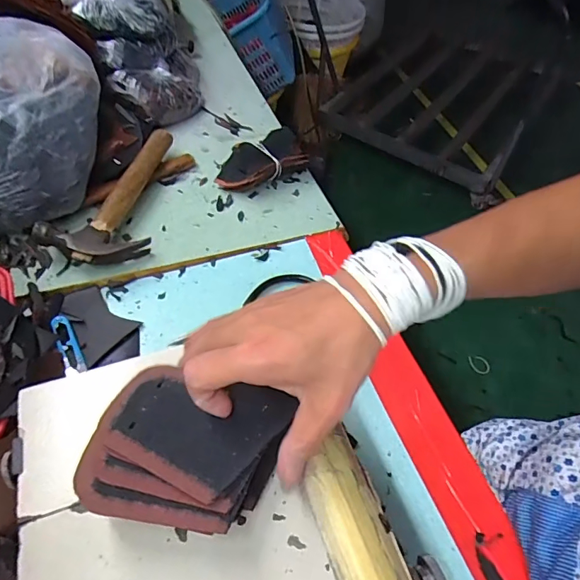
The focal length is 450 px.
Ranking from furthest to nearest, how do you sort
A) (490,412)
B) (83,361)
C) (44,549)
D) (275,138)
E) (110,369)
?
(490,412) → (275,138) → (83,361) → (110,369) → (44,549)

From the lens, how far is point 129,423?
0.27 meters

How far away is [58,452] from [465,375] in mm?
1363

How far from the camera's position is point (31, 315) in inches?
20.50

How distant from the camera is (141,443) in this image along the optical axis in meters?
0.27

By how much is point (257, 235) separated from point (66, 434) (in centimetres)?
37.2

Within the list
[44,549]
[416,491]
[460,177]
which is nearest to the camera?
[44,549]

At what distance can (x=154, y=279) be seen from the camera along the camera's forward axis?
0.56 m

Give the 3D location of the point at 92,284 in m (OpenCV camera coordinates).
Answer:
(-0.245, -0.007, 0.551)

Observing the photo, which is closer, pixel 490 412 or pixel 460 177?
pixel 490 412

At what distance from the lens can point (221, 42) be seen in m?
0.95

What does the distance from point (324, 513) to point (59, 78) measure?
578 millimetres

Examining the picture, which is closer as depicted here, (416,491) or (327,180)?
(416,491)

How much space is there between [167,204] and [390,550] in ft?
1.71

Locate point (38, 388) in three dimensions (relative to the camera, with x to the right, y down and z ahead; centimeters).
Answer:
(-18.2, 7.1, 32.3)

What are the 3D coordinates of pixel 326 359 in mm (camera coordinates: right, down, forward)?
(20, 39, 250)

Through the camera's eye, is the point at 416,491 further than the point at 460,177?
No

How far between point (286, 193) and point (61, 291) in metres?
0.34

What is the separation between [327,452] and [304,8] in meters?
2.32

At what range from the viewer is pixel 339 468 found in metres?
0.30

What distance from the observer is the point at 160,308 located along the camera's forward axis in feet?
1.78

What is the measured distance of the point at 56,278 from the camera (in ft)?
1.79

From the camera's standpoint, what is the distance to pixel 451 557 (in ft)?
1.29
